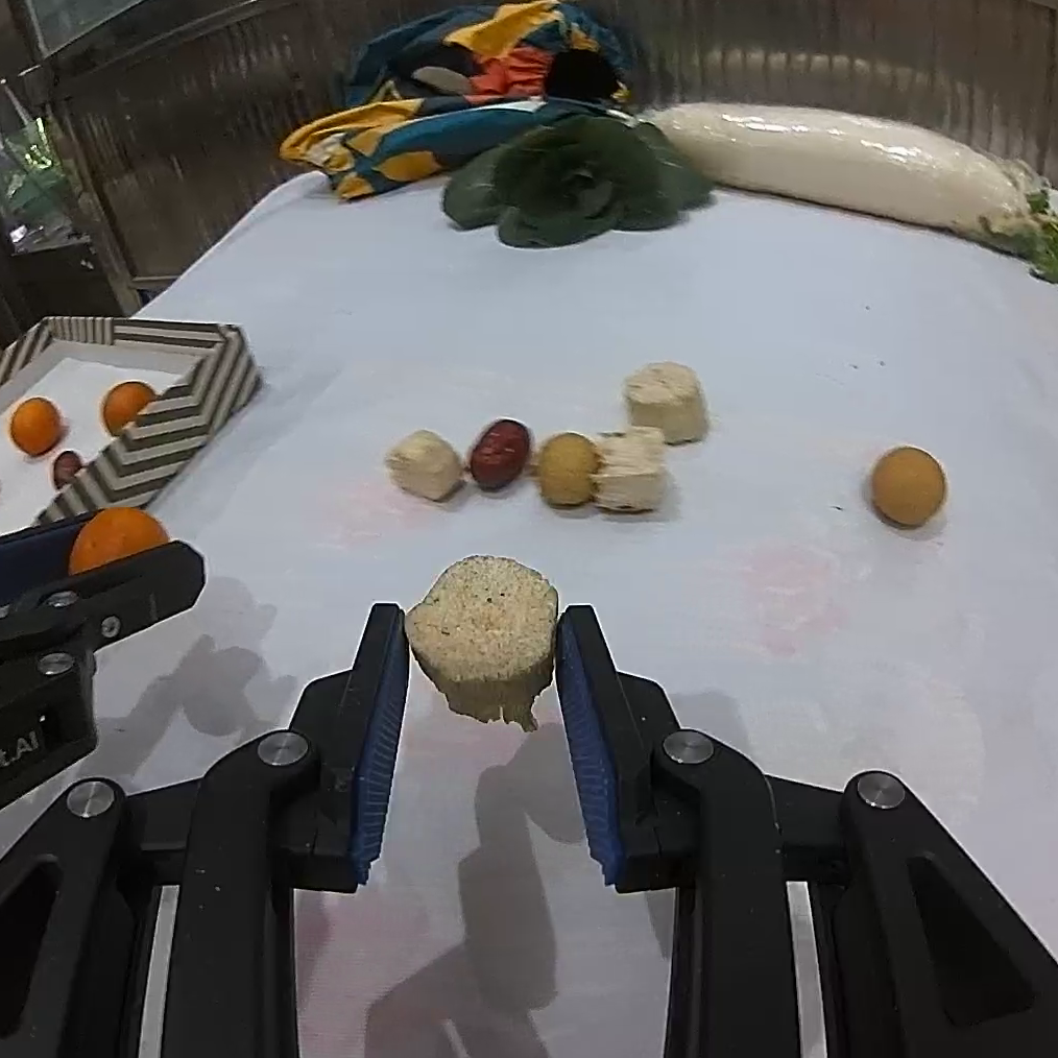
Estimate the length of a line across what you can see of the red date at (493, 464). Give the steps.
Physical span: about 2.9 cm
Endpoints: (478, 488), (522, 423)
Apparent span = sqrt((522 - 478)^2 + (488 - 423)^2) = 78 px
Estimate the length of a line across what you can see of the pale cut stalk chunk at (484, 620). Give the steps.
Physical span: about 3.1 cm
Endpoints: (465, 715), (497, 556)
Apparent span = sqrt((497 - 465)^2 + (715 - 556)^2) = 162 px
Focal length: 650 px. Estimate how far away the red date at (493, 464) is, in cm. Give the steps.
Distance = focal length * physical span / apparent span = 650 * 2.9 / 78 = 24.2 cm
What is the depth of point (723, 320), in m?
0.292
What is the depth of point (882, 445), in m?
0.215
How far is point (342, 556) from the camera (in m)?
0.226
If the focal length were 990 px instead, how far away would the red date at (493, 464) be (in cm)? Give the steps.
Distance = focal length * physical span / apparent span = 990 * 2.9 / 78 = 36.8 cm
